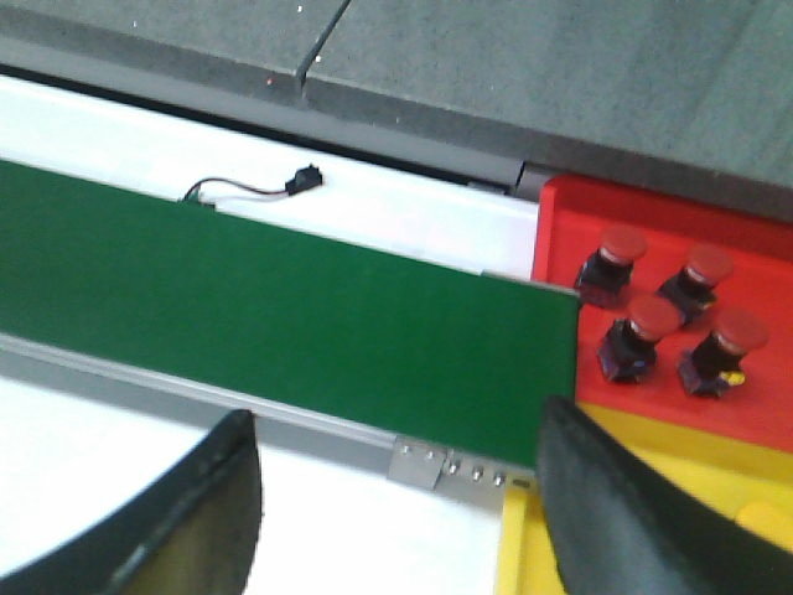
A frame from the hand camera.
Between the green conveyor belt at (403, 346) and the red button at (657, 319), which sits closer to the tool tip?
green conveyor belt
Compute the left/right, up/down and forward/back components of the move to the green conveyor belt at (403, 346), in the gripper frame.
0.2 cm to the right / 11.7 cm down / 28.0 cm forward
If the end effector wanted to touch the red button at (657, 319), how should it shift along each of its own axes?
18.6 cm to the right / 10.9 cm down / 31.0 cm forward
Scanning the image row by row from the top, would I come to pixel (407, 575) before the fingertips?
no
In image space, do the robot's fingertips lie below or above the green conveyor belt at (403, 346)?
below
